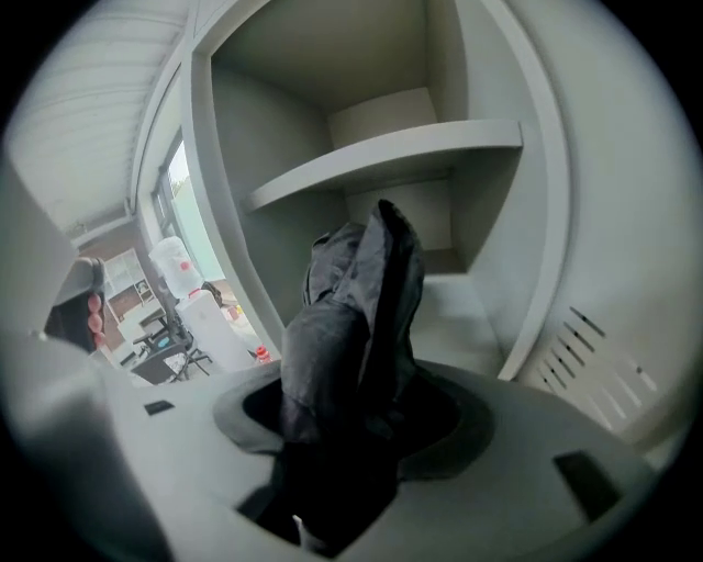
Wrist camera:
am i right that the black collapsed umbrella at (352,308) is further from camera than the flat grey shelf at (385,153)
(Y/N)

N.

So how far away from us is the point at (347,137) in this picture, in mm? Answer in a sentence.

The distance from the camera to the point at (347,137) is 366 mm.

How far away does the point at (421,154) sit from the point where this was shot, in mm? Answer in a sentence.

The distance between the lens and the point at (421,154) is 100 mm.

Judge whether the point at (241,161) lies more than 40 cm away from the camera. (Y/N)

N.

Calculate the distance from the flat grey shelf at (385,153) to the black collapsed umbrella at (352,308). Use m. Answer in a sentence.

From the flat grey shelf at (385,153) to the black collapsed umbrella at (352,308) it is 0.115 m.

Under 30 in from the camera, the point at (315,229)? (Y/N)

Y.

